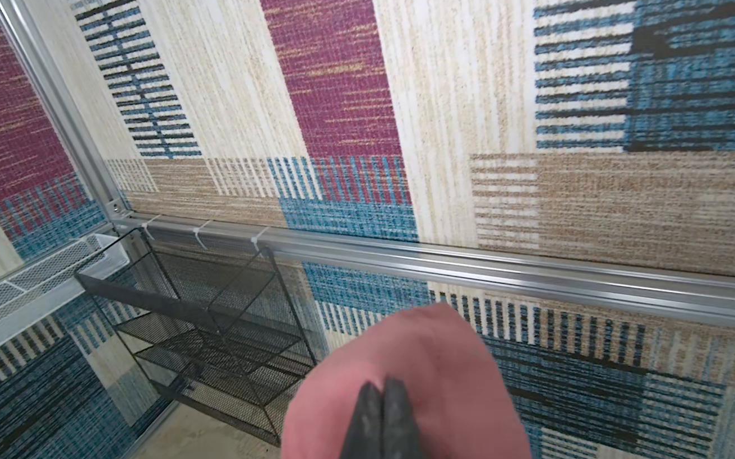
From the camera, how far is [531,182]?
0.371 m

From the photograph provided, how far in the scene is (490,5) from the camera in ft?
0.981

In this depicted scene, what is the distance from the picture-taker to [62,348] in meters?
0.741

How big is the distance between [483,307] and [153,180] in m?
0.586

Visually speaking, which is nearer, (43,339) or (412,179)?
(412,179)

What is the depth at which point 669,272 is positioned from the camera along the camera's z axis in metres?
0.347

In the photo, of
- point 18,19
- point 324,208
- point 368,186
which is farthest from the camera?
point 18,19

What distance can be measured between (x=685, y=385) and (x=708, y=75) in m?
0.324

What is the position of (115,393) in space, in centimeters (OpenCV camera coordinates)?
(-51.8, 31.1, 83.5)

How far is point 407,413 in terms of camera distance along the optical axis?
3.28 inches

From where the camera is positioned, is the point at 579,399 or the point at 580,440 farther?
the point at 580,440

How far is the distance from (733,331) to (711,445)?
165mm

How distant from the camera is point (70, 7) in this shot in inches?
21.26

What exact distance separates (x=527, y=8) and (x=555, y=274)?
0.238 m

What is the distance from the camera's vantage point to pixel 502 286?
16.19 inches

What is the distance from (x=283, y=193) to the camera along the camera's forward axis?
21.48 inches

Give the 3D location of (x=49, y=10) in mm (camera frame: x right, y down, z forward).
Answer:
(-489, -317, 570)

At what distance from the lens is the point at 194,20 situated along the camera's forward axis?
1.459 ft

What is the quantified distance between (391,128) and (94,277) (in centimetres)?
57.9

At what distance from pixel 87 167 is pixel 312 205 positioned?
481mm

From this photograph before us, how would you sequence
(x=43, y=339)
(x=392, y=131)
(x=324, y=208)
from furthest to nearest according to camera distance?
1. (x=43, y=339)
2. (x=324, y=208)
3. (x=392, y=131)

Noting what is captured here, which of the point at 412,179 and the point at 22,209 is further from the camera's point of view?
the point at 22,209

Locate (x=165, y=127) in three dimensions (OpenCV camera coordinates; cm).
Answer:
(-31.1, -15.0, 58.6)
